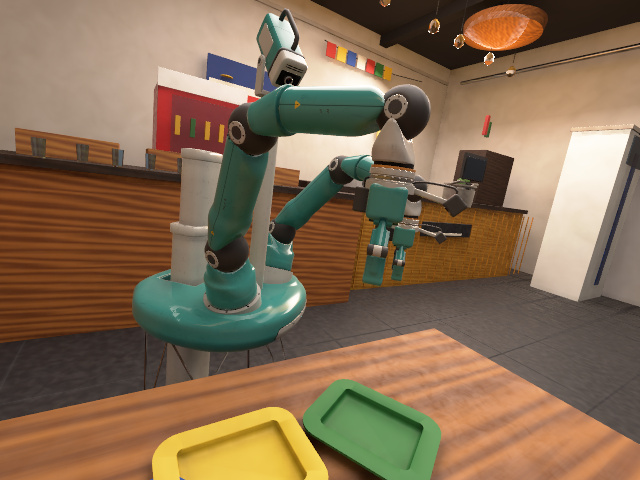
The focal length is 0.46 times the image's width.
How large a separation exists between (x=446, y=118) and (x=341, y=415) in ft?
25.387

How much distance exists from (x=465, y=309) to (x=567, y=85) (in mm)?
4555

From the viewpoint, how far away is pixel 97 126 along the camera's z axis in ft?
13.068

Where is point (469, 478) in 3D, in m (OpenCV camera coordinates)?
(0.228, 0.364, 0.471)

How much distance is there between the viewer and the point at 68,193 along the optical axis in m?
1.741

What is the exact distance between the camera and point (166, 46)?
4165 mm

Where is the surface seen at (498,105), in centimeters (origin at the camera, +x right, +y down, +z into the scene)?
(350.7, -264.2, 607.0)

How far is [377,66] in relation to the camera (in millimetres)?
5788

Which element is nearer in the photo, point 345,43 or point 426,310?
point 426,310

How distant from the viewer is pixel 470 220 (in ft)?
13.988

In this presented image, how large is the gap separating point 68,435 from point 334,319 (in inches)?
88.96

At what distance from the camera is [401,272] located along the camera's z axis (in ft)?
2.527

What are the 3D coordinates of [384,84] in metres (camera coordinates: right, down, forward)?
(1.280, -3.086, 6.131)

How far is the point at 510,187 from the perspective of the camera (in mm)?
5860

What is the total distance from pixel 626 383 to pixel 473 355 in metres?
2.380

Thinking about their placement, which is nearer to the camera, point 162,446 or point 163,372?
point 162,446

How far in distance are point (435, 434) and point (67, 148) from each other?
7.579ft

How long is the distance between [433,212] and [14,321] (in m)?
3.841

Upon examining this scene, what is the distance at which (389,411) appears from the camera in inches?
22.44

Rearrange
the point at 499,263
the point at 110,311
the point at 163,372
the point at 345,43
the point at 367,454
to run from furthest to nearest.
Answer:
the point at 345,43 → the point at 499,263 → the point at 110,311 → the point at 163,372 → the point at 367,454

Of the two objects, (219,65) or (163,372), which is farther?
(219,65)

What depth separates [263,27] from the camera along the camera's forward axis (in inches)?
33.99

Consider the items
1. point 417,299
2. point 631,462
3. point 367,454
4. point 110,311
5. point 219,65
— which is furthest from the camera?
point 219,65
